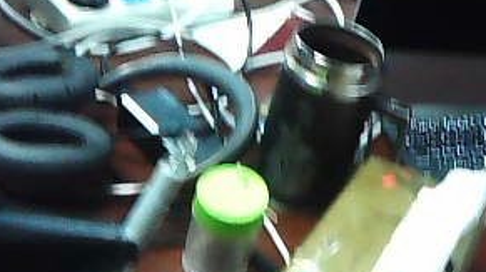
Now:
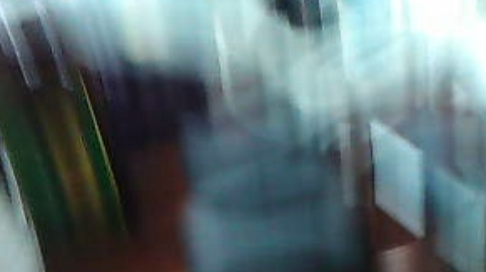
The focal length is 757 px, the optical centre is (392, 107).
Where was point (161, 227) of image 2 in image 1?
out of view
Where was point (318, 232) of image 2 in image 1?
[79, 153]
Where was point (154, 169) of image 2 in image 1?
out of view
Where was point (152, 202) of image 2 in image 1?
out of view
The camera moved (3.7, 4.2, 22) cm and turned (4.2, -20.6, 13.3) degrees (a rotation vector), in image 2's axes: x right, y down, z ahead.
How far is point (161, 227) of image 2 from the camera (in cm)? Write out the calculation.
Match in image 1: out of view, so can't triangulate
Depth: about 48.9 cm
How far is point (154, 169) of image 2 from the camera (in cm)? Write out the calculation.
Match in image 1: out of view, so can't triangulate
Depth: about 54.8 cm
